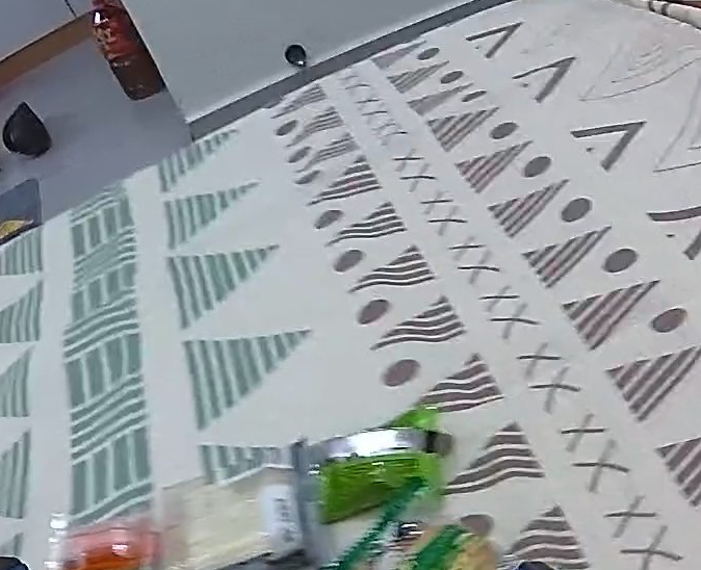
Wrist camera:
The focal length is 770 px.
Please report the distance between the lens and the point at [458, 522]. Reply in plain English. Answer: The z-distance from the camera to the point at [458, 522] is 11.8 in.
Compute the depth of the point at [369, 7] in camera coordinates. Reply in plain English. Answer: The distance between the camera and the point at [369, 7] comes out to 61.1 in.
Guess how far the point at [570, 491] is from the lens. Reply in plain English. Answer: The camera is separated from the point at [570, 491] by 11.5 in.
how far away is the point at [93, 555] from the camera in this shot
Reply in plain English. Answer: As far as I can tell, the point at [93, 555] is 12.8 in from the camera.
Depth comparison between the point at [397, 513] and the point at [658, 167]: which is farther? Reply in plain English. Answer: Of the point at [397, 513] and the point at [658, 167], the camera is farther from the point at [658, 167].
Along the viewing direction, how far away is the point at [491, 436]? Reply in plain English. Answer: From where the picture was taken, the point at [491, 436] is about 12.8 in away.
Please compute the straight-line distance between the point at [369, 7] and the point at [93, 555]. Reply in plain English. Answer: A straight line from the point at [369, 7] to the point at [93, 555] would be 56.0 in long.
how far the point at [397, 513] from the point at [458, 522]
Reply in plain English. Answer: A string stretched from the point at [397, 513] to the point at [458, 522] would measure 1.0 in.
